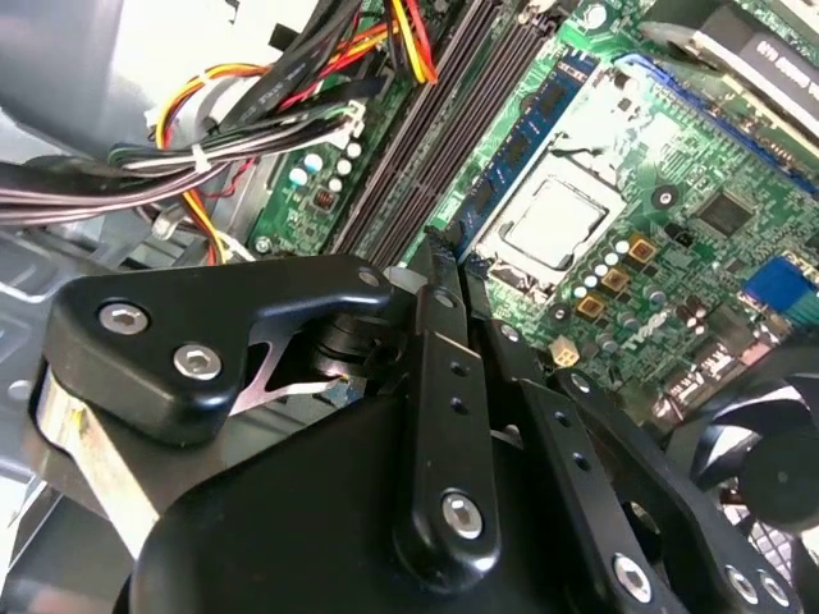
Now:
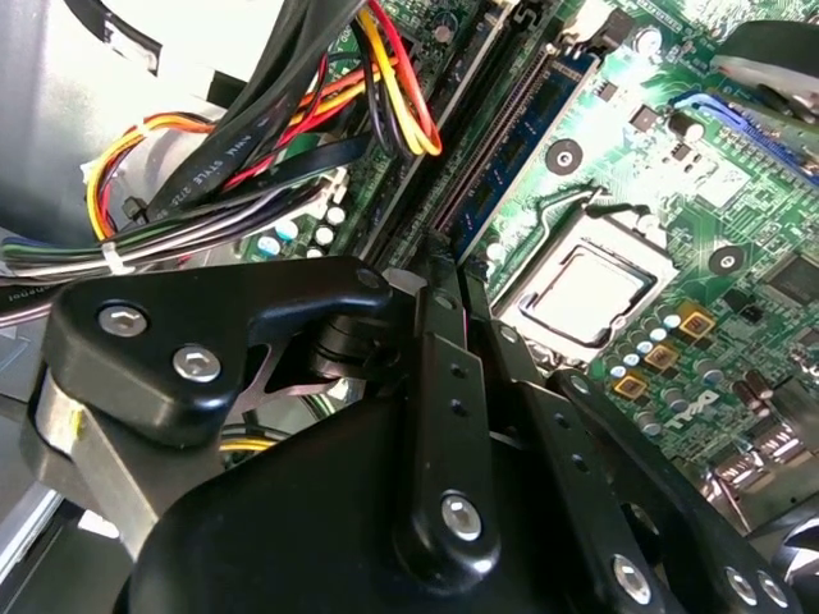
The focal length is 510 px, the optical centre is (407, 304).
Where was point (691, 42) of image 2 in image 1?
[628, 17]
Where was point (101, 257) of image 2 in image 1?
[189, 154]
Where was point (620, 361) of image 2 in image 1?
[581, 283]
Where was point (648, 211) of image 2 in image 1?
[600, 153]
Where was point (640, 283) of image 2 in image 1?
[596, 214]
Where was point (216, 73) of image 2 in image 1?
[277, 25]
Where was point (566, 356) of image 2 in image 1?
[538, 279]
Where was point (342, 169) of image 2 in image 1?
[361, 107]
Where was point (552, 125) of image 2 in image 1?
[521, 80]
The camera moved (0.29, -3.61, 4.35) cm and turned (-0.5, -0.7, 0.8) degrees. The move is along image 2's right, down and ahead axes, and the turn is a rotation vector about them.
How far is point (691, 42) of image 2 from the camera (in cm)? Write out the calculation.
In image 1: (628, 17)
Lens distortion: small
Corrected for the turn = (628, 17) rotated by (0.5, 0.7, -0.8) degrees = (632, 6)
Disparity in x = 632 - 691 = -59 px
Pixels from centre = 632 - 407 = 225 px
Depth = (focal length × move right - pixels from centre × move ahead) / disparity = (510 × 0.29 - 225 × 4.35) / (-59) = (147.9 - 978.75) / (-59) = -830.85 / (-59) = 14.1 cm
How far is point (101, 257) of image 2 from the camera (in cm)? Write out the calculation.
In image 1: (189, 154)
Lens distortion: small
Corrected for the turn = (189, 154) rotated by (0.5, 0.7, -0.8) degrees = (194, 153)
Disparity in y = 153 - 257 = -104 px
Pixels from centre = 153 - 304 = -151 px
Depth = (focal length × move down - pixels from centre × move ahead) / disparity = (510 × (-3.61) - (-151) × 4.35) / (-104) = (-1841.1 - (-656.85)) / (-104) = -1184.25 / (-104) = 11.4 cm
